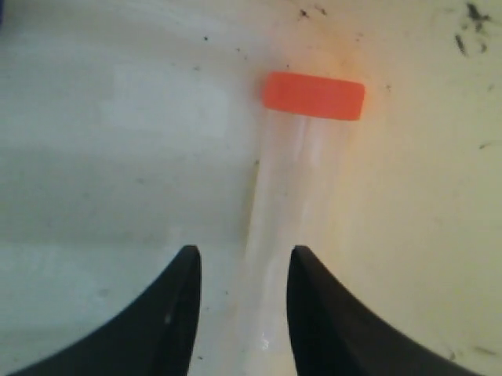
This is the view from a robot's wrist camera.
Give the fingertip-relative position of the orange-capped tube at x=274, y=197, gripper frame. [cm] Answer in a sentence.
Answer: It's 1.1 centimeters to the right, 0.9 centimeters up and 3.9 centimeters forward.
